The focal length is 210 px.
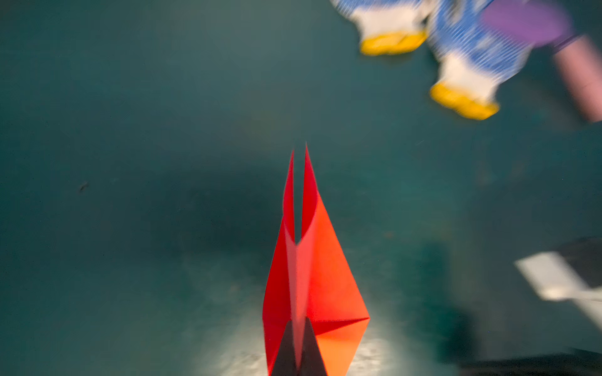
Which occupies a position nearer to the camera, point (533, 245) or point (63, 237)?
point (63, 237)

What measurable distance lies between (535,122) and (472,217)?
149mm

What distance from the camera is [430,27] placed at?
0.250 meters

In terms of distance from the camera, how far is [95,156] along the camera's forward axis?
20.2 centimetres

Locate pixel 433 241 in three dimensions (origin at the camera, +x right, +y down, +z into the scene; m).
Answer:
(0.144, 0.046, 0.224)

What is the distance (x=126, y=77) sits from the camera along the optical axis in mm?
215

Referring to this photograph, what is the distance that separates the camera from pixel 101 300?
18.6cm

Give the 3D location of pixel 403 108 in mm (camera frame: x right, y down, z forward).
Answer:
(121, -94, 242)

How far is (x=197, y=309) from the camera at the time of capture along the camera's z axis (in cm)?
19.3

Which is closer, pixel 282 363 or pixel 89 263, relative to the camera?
pixel 282 363

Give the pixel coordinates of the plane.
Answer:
(313, 276)

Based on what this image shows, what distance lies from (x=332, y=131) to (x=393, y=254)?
13.7cm

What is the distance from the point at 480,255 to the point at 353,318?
19.8 centimetres

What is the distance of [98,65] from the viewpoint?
214mm

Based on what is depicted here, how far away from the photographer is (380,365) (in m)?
0.202

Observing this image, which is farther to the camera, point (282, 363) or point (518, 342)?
point (518, 342)

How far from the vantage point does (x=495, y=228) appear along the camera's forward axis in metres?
0.234

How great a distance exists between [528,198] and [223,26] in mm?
393
